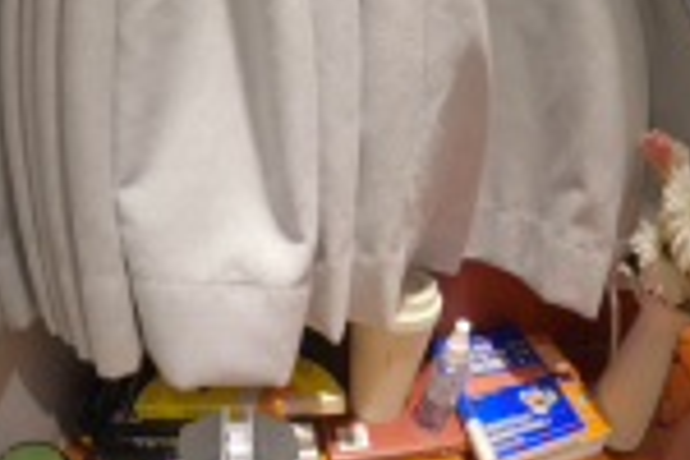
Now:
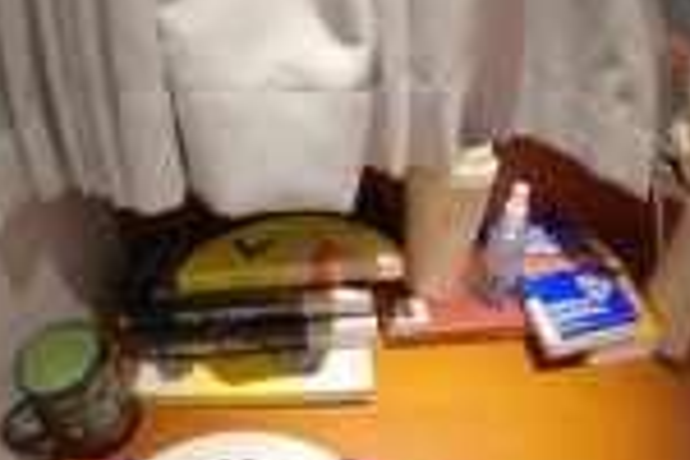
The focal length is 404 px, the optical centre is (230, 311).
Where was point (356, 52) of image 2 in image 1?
[298, 250]
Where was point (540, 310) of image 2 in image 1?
[479, 431]
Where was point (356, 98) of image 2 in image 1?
[294, 294]
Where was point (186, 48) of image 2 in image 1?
[142, 238]
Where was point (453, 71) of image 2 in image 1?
[398, 238]
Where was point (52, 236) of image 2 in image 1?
[22, 356]
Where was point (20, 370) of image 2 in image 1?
out of view
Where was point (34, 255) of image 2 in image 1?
[5, 374]
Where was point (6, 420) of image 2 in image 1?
out of view
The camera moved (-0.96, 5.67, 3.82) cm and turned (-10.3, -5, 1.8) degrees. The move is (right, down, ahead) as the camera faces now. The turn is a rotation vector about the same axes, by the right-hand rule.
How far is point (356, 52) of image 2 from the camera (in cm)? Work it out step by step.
In image 1: (298, 250)
Lens distortion: too large to triangulate
Depth by eye ≈ 16.5 cm
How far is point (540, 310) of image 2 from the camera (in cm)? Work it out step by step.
In image 1: (479, 431)
Lens distortion: too large to triangulate
Depth by eye ≈ 31.2 cm
